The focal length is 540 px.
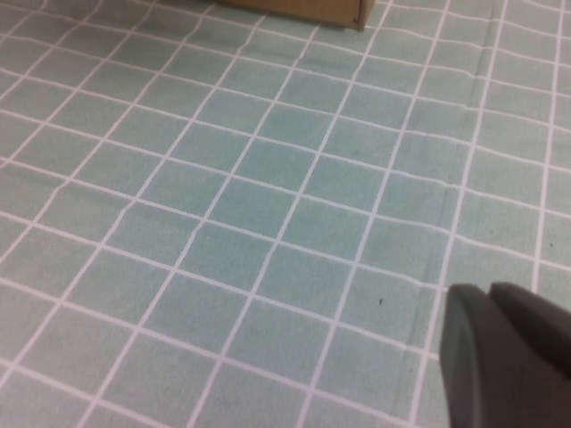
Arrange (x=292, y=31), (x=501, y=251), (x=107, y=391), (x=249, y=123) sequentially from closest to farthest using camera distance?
(x=107, y=391)
(x=501, y=251)
(x=249, y=123)
(x=292, y=31)

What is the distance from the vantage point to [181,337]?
0.279m

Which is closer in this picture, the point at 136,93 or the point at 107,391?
the point at 107,391

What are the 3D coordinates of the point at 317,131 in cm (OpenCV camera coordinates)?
(2.7, -6.2, 37.6)

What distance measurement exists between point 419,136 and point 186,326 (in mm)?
204

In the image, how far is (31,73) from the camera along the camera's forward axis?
1.381ft

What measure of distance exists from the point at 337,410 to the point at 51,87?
315 millimetres

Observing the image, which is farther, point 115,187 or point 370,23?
point 370,23

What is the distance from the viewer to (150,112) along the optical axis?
0.391 m

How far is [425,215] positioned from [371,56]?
0.163 m

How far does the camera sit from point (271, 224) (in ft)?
1.065

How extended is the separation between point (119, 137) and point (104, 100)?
44 millimetres

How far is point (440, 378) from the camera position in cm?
26.3

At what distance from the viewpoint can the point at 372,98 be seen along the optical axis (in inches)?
15.64

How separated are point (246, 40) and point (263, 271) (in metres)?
0.227

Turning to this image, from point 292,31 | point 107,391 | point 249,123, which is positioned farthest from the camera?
point 292,31

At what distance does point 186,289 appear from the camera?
29.7 cm

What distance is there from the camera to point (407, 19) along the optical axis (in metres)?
0.461

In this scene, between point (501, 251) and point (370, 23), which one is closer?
point (501, 251)

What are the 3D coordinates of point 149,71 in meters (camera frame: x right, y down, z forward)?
(-0.100, -0.115, 0.420)

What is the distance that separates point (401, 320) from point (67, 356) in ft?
0.564

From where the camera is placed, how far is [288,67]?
422 millimetres

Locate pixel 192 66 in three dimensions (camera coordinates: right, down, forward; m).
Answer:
(-0.067, -0.121, 0.424)
